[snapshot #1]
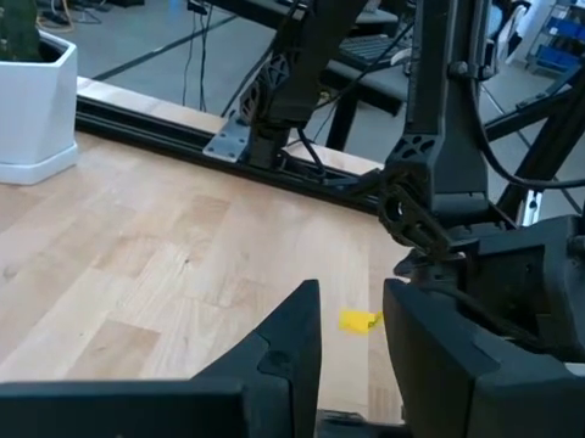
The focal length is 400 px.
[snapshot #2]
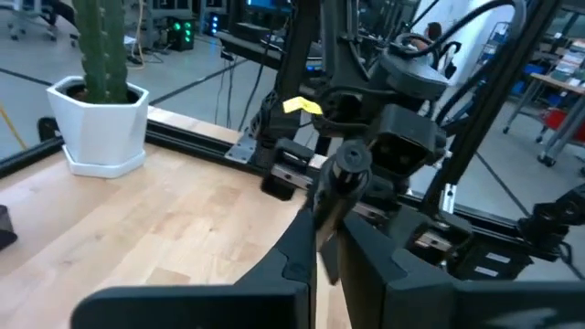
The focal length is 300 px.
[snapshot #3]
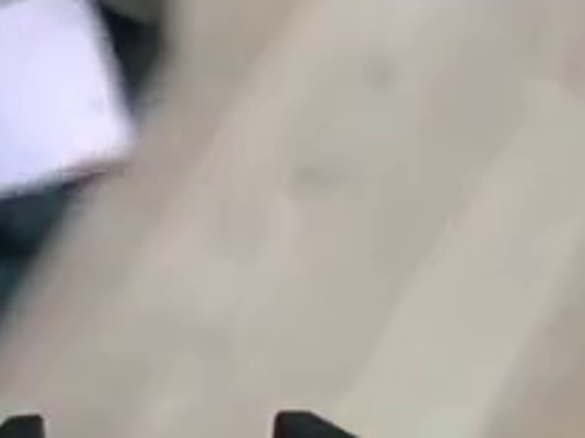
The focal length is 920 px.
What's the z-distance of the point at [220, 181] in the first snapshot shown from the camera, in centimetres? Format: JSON {"value_cm": 55.4}
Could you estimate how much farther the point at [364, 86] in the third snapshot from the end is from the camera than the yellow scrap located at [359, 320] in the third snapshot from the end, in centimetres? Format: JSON {"value_cm": 51.5}
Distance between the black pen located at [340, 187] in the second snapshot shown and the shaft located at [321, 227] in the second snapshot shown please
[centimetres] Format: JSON {"value_cm": 2.4}
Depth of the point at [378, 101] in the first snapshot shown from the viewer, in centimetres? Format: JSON {"value_cm": 92.5}
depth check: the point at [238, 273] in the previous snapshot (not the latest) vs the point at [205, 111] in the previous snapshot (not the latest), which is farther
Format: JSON {"value": "point at [205, 111] in the previous snapshot (not the latest)"}
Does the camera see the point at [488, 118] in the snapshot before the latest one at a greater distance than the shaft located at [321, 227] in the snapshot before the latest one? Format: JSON {"value": true}
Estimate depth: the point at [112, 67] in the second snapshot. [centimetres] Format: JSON {"value_cm": 46.5}
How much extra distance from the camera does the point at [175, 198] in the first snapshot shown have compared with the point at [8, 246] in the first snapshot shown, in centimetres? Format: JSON {"value_cm": 11.5}
